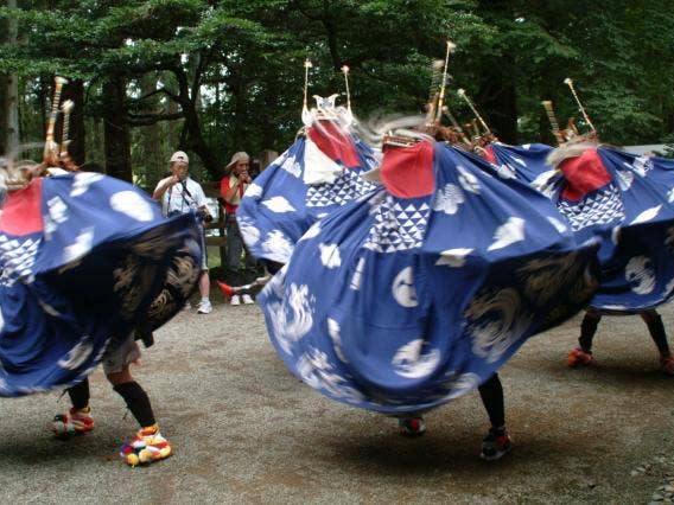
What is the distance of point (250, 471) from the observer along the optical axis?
4.25 metres

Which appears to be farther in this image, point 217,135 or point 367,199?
point 217,135

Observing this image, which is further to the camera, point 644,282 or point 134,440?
point 644,282

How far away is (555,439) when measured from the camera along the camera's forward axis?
4.56m

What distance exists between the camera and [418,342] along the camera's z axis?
3.75m

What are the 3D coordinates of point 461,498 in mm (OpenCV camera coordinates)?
(550, 1092, 3787)

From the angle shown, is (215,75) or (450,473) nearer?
(450,473)

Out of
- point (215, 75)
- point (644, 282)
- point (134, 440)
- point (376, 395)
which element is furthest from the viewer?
point (215, 75)

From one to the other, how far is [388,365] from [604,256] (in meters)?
2.39

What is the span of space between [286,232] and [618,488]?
9.51 ft

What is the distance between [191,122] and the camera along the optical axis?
451 inches

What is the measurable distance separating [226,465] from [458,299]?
1.53 m

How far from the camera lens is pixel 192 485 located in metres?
4.09

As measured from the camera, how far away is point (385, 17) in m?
9.75

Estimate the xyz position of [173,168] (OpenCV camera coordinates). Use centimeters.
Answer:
(-148, -76, 774)

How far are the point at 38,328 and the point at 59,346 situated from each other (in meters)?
0.14

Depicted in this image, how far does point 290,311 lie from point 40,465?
1.58 m

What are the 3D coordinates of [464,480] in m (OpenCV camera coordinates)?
(0.60, 1.07, 4.01)

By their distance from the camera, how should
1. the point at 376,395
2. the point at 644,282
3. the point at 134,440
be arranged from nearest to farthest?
the point at 376,395
the point at 134,440
the point at 644,282

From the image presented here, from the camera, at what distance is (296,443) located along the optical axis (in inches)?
183

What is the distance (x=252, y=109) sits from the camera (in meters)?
11.2

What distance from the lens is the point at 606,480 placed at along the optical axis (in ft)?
12.8

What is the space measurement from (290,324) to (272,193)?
84.6 inches
